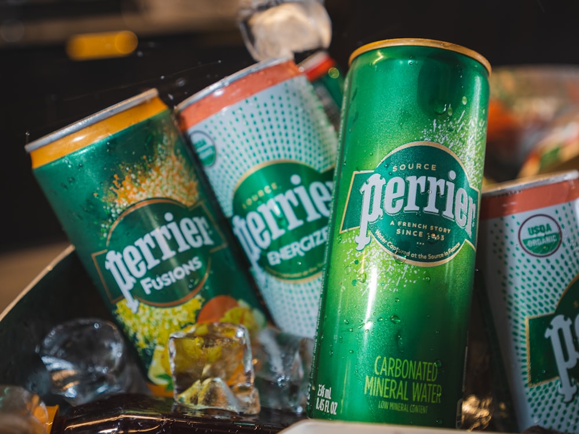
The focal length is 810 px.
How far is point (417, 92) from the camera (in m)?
0.278
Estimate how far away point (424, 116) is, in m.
0.277
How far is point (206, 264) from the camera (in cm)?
31.5
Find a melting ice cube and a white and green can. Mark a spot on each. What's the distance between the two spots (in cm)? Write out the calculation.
Melting ice cube: pixel (214, 368), depth ≈ 29.6 cm
White and green can: pixel (271, 179), depth ≈ 31.6 cm
Gap across the image ≈ 7.3 cm
Depth gap = 31.6 - 29.6 = 2.0 cm
Total distance = √(gap across the image² + depth gap²) = √(7.3² + 2.0²) = 7.6 cm
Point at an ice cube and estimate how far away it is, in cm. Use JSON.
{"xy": [86, 360], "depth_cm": 31.7}
